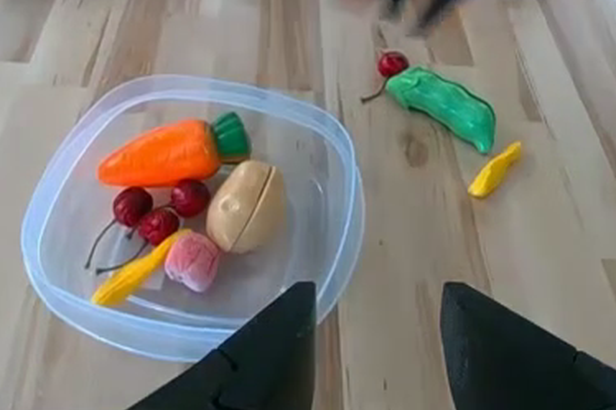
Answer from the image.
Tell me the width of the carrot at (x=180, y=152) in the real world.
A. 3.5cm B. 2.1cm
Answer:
A
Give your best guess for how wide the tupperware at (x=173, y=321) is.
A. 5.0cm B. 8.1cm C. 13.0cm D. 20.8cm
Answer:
D
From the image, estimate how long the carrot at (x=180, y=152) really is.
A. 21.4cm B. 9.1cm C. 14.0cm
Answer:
B
